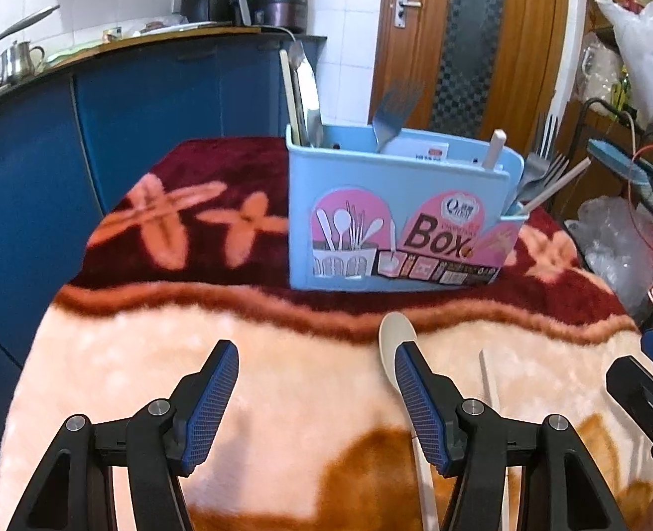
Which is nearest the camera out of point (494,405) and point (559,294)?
point (494,405)

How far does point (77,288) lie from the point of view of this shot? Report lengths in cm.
19.9

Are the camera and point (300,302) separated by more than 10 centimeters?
Yep

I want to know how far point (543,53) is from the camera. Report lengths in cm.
86.9

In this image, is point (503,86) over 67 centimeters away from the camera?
Yep

